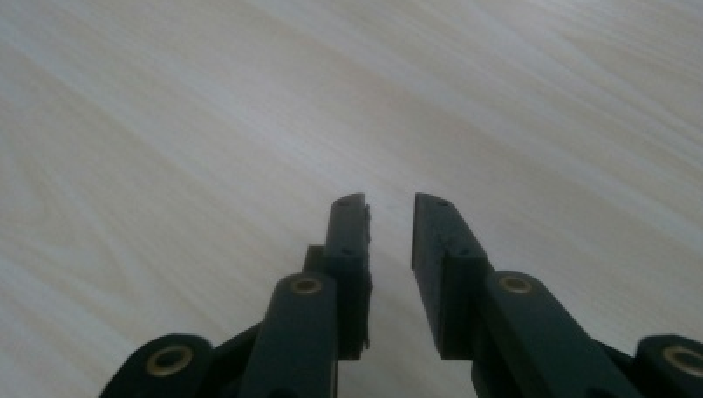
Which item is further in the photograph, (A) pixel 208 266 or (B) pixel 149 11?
(B) pixel 149 11

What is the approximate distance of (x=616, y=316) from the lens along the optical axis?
0.426ft

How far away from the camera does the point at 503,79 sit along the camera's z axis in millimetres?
162

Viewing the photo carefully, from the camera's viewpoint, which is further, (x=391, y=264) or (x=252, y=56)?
(x=252, y=56)

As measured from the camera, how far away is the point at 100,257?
144 millimetres

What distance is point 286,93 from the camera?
0.531 ft

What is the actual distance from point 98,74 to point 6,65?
0.157ft

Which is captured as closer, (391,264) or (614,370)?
(614,370)

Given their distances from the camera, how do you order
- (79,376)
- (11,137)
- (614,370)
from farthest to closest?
1. (11,137)
2. (79,376)
3. (614,370)

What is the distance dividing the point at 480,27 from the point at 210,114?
0.414 ft

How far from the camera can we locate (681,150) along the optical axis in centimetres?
14.7

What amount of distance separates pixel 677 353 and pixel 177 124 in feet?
0.556

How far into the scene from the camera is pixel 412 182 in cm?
14.9

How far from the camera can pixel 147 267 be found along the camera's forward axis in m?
0.142

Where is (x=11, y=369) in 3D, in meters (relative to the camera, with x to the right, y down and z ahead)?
(-0.118, 0.059, 0.132)

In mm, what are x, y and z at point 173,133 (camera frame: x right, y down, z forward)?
(-74, -27, 159)

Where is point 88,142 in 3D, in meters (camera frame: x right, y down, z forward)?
(-0.112, -0.024, 0.161)

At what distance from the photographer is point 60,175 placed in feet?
0.513

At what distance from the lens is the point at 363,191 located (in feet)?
0.488

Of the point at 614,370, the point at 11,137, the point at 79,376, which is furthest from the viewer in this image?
the point at 11,137

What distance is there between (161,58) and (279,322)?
160 millimetres

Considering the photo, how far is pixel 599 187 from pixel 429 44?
9.2 centimetres

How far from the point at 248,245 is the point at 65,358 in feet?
0.243
